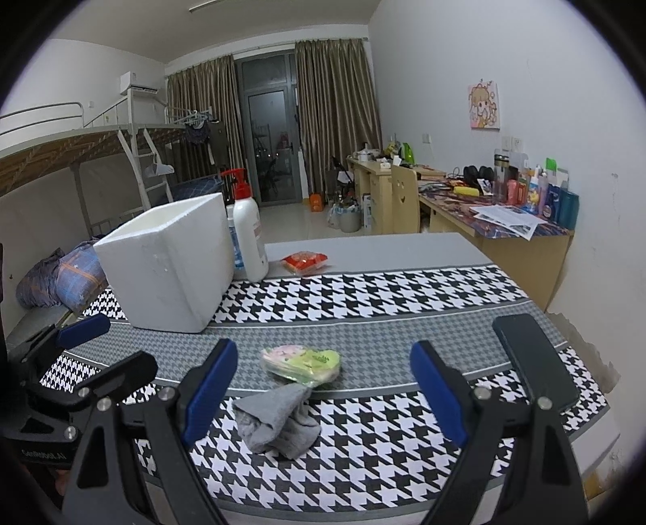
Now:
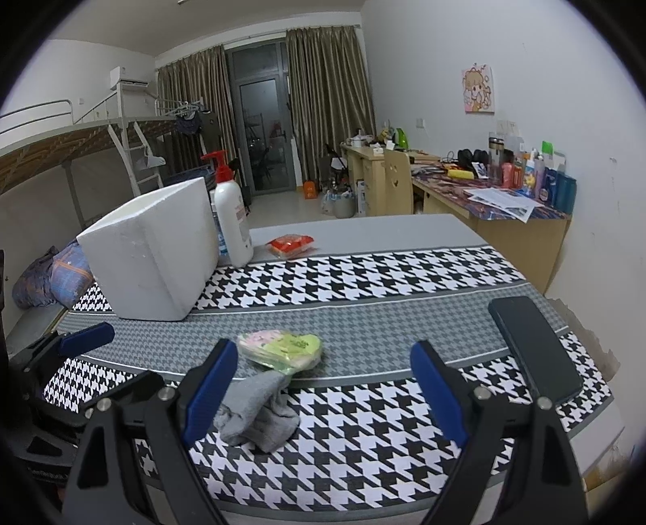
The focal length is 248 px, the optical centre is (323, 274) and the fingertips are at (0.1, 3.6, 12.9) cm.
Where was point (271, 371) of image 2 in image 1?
[294, 384]
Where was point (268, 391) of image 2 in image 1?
[294, 402]
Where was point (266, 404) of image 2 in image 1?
[291, 414]
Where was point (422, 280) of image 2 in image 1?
[431, 299]
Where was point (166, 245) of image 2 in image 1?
[188, 260]
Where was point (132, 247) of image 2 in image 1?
[153, 261]
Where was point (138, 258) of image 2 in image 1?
[160, 271]
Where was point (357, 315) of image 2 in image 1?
[371, 331]
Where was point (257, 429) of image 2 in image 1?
[282, 437]
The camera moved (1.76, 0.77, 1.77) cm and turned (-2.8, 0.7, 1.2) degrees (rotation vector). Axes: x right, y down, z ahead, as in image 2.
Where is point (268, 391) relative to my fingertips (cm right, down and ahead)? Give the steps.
Same point in image 1: (294, 402)
Lens distortion: too large to triangulate
Estimated depth ≈ 17.1 cm
Right of the camera ≈ -4.2 cm
Down from the camera ≈ 8.8 cm
From the fingertips = (right, down, depth) - fingertips = (-4.2, 8.8, 17.1) - (0.1, 3.6, 12.9) = (-4.3, 5.2, 4.2) cm
Would the fingertips close on that exact spot? no
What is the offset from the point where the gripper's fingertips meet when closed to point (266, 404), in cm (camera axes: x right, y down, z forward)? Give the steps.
Same point in image 1: (291, 414)
Lens distortion: too large to triangulate
Estimated depth ≈ 17.7 cm
Right of the camera ≈ -4.6 cm
Down from the camera ≈ 10.4 cm
From the fingertips = (right, down, depth) - fingertips = (-4.6, 10.4, 17.7) - (0.1, 3.6, 12.9) = (-4.7, 6.8, 4.8) cm
Would the fingertips close on that exact spot? no
